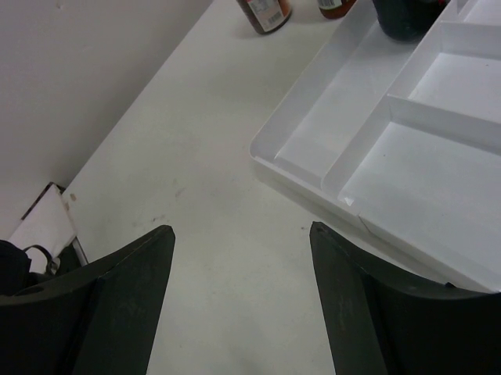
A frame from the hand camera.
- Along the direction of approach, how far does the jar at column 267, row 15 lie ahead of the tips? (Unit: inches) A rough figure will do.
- Approximately 15 in.
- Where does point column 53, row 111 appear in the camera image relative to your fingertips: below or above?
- Point column 53, row 111 appears above the fingertips in the camera image.
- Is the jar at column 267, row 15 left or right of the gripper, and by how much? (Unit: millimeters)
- About 29 mm to the right, I think.
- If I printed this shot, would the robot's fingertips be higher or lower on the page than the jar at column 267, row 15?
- In the shot, the robot's fingertips appear lower than the jar at column 267, row 15.
